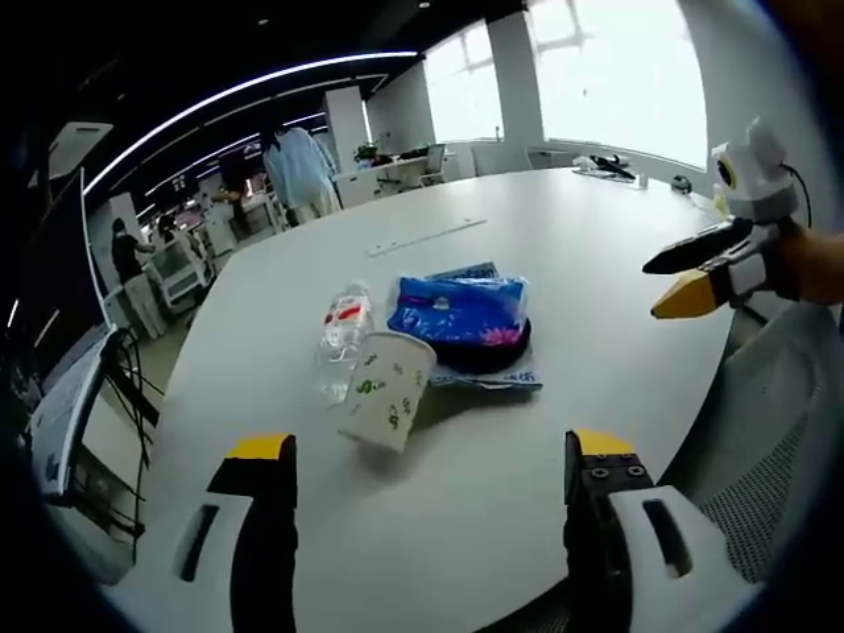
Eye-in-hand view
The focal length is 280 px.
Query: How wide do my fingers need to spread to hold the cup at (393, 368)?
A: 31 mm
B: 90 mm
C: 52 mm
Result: C: 52 mm
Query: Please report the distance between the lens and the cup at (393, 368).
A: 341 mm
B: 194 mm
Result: B: 194 mm
